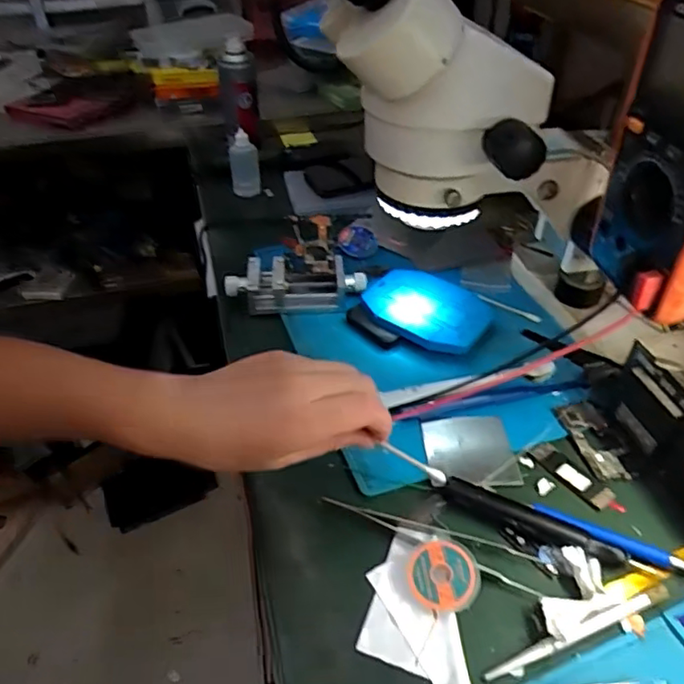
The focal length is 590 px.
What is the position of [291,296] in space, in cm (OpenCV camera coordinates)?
(-5.1, -4.5, 58.9)

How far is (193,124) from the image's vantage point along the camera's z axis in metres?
0.948

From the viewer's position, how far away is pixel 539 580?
1.253 feet

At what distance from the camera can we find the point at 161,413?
368 millimetres

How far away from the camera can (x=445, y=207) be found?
438mm

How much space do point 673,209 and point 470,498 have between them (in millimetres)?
223

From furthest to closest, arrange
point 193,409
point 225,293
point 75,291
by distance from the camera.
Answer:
point 75,291
point 225,293
point 193,409

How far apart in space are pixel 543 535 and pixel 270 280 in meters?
0.346

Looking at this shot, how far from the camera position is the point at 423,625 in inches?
14.10

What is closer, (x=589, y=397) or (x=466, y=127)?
(x=466, y=127)

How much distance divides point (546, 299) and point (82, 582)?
1.055m

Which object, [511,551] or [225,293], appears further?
[225,293]

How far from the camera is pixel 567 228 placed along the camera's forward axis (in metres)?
0.495

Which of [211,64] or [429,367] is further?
[211,64]

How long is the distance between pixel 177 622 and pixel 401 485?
85.3cm

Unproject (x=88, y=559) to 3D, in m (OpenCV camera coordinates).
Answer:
(-0.511, 0.440, 1.188)

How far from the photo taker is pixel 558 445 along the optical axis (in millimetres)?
465

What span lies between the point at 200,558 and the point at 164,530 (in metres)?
0.104

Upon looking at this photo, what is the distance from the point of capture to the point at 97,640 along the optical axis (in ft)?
3.579

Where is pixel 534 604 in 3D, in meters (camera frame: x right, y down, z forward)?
(0.121, 0.166, 0.372)

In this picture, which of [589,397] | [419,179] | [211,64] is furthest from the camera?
[211,64]

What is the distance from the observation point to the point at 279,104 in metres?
0.939

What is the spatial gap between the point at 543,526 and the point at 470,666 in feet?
0.339
